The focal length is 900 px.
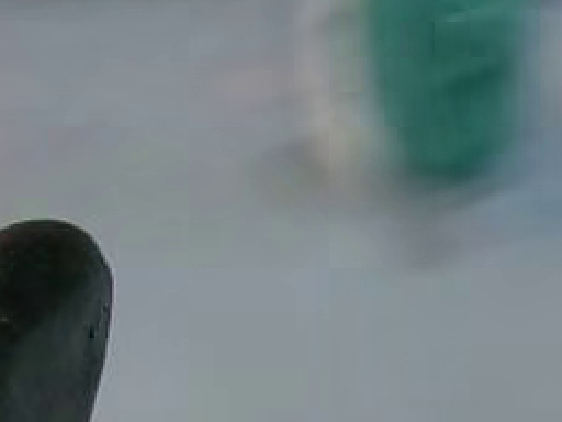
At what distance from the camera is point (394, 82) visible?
302 mm

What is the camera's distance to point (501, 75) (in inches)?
12.12

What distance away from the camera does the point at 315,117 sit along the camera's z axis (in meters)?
0.401

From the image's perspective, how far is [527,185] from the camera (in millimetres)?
342

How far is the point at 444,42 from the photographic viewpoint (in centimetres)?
28.8

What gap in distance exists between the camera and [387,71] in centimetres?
30.1

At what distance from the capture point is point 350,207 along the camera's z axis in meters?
0.332

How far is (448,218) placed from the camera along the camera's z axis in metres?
0.322

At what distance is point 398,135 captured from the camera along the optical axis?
0.311m
